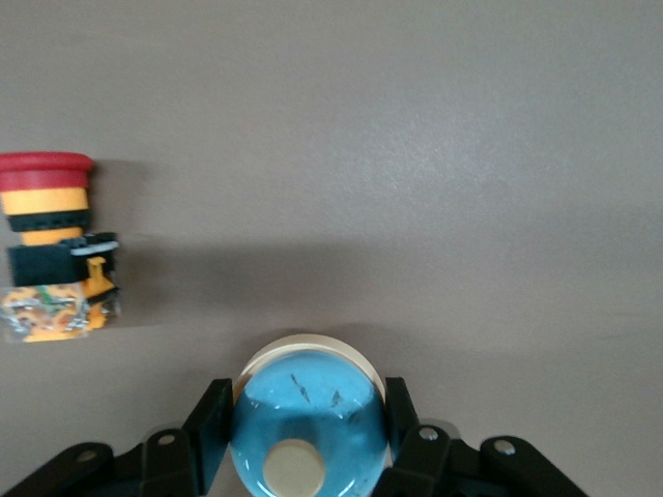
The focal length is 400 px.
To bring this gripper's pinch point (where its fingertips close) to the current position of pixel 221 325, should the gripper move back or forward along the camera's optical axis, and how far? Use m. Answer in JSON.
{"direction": "forward", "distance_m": 0.026}

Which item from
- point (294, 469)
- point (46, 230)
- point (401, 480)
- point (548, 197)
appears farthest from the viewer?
point (548, 197)

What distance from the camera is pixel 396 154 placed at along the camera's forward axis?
7.24 inches

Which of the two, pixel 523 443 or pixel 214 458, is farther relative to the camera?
pixel 214 458

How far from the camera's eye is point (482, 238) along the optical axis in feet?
0.613

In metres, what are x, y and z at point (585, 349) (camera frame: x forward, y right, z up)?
(0.191, 0.121, -0.048)

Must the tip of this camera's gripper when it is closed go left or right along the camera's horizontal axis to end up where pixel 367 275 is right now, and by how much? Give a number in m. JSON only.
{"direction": "right", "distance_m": 0.027}

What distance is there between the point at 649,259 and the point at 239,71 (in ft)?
0.688

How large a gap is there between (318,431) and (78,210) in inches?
5.23

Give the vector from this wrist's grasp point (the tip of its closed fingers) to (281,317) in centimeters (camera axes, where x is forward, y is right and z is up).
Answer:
(2.6, -1.4, 2.8)

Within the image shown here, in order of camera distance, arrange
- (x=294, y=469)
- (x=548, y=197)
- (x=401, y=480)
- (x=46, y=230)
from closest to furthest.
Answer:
(x=401, y=480) < (x=294, y=469) < (x=46, y=230) < (x=548, y=197)

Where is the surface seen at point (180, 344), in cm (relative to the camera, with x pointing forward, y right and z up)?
(19.1, -7.3, -4.5)

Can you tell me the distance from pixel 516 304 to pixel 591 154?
0.254 feet

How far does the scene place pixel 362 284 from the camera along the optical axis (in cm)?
18.8

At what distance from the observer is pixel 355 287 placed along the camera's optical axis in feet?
0.618

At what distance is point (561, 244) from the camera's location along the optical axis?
18.7 cm

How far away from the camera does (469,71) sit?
0.181 meters

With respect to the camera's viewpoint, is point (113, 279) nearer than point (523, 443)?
No

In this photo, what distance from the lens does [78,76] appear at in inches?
7.14

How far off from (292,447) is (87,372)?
0.126 m

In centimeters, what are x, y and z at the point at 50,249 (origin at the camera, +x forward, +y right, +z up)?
(15.9, -11.3, 0.0)

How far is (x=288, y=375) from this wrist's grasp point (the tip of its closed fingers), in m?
0.029

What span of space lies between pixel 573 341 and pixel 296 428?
141mm

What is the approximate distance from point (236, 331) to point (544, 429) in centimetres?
15.7

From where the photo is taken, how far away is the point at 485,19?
17.9 centimetres

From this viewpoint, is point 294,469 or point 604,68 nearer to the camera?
point 294,469

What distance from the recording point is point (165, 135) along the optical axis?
18.3cm
